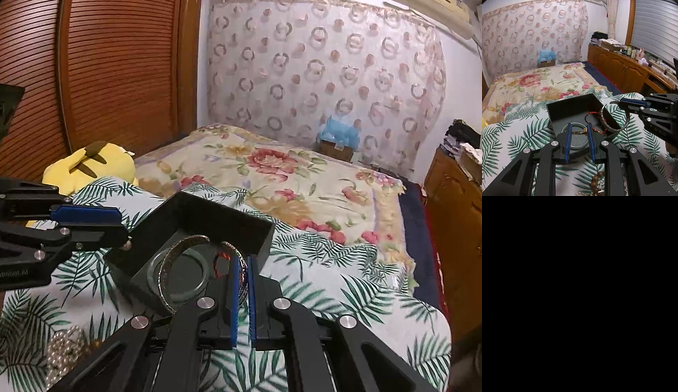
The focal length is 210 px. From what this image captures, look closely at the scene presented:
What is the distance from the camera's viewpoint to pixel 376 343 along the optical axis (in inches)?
1.92

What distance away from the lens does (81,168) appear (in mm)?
554

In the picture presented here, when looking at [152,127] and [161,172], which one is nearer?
[161,172]

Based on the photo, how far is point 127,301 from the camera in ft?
0.605

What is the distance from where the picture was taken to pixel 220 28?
162.8 cm

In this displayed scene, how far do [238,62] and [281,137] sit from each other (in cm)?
87.4

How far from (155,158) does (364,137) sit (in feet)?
5.603

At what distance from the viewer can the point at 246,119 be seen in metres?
2.076

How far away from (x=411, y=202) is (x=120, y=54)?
163.7cm

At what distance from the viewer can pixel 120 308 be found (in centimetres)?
17.6

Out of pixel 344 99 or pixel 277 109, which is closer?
pixel 344 99

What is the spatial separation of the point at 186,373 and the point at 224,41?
7.557 feet

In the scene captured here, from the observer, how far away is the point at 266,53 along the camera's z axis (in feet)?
5.348

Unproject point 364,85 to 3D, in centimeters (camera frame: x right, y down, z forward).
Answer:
(105.7, -97.2, 141.8)

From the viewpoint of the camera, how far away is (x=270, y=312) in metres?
0.074

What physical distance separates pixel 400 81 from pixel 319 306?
6.444 feet

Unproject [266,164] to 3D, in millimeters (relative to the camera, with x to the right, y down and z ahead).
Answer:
(127, -163, 1078)

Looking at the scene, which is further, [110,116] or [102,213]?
[110,116]

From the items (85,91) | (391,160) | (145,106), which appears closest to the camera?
(85,91)

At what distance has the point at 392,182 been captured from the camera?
1025mm

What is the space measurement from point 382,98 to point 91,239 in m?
2.030

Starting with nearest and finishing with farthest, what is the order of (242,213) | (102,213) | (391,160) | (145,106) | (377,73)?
1. (102,213)
2. (242,213)
3. (145,106)
4. (377,73)
5. (391,160)

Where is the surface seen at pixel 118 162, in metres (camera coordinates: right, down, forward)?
(-0.417, -0.118, 0.629)
